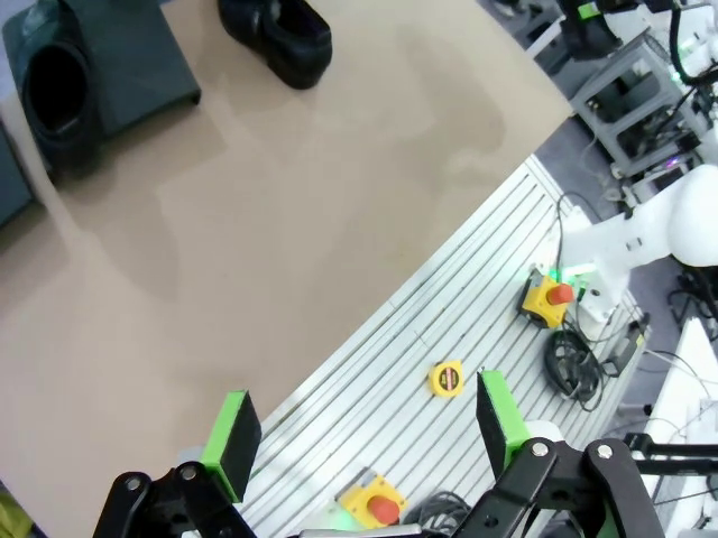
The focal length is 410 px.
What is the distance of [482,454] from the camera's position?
66.8 centimetres

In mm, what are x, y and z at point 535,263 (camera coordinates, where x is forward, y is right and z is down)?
(800, 366, -25)

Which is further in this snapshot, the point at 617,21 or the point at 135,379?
the point at 617,21

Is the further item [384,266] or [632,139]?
[632,139]

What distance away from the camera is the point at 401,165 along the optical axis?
577 mm

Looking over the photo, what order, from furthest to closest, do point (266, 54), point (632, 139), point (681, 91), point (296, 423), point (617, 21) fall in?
point (617, 21)
point (632, 139)
point (681, 91)
point (296, 423)
point (266, 54)

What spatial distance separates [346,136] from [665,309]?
258.6 cm

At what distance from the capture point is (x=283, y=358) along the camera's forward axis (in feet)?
1.511

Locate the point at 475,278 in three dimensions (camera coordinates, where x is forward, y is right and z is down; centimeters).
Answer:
(74.2, 21.3, 0.5)

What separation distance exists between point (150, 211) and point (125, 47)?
0.703 feet

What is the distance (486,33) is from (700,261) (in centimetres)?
62.1

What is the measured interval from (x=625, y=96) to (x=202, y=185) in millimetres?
2760

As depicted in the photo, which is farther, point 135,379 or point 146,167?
point 146,167

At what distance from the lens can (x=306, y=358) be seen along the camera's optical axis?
0.470m

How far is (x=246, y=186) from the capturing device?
1.612 ft

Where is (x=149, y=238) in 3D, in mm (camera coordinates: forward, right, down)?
(437, -250, -45)

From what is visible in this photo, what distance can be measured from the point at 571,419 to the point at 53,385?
0.905 meters

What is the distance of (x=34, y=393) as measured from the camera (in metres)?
0.346

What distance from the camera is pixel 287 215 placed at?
0.502 meters

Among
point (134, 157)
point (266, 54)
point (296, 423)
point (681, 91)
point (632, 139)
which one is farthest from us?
point (632, 139)

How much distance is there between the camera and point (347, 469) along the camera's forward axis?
0.588m

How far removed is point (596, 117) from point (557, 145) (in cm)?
39.0

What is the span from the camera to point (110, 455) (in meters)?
0.365
